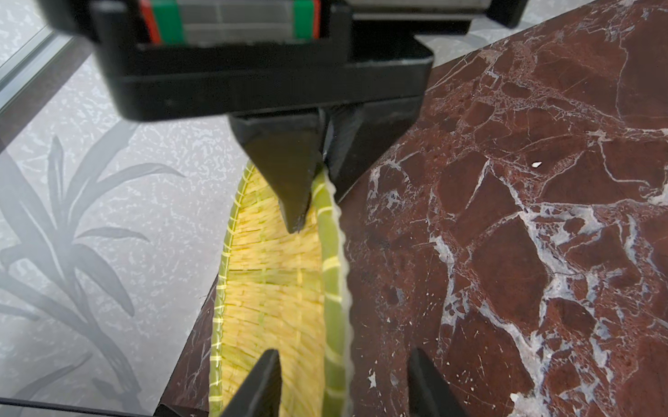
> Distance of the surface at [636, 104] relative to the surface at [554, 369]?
21.7 centimeters
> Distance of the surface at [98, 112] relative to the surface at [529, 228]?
64.2 centimeters
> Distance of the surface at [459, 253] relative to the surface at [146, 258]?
52.3 centimeters
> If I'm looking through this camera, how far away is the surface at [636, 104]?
24.6 centimeters
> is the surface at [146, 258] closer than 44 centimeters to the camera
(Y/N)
N
